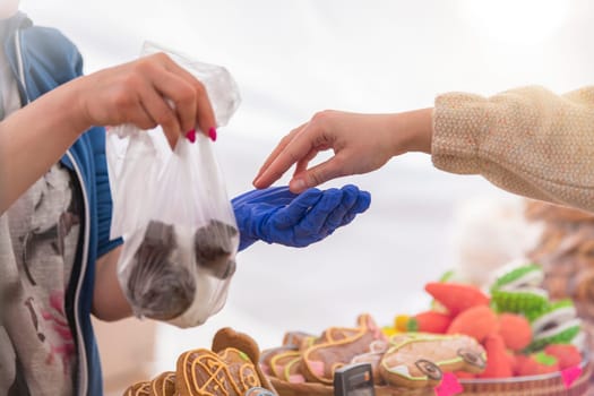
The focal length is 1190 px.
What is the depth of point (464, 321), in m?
1.853
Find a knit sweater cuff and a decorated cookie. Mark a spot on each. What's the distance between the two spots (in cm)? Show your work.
Knit sweater cuff: pixel (458, 132), depth ≈ 142.6 cm
Decorated cookie: pixel (429, 359), depth ≈ 163.8 cm
Offset across the image ≈ 29.9 cm
Depth offset = 163.8 − 142.6 = 21.2 cm
Straight-line distance = √(offset across the image² + depth offset²) = √(29.9² + 21.2²) = 36.7 cm
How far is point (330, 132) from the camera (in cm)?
142.1
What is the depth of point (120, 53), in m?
1.864
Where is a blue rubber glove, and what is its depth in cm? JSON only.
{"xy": [295, 214], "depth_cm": 135.7}
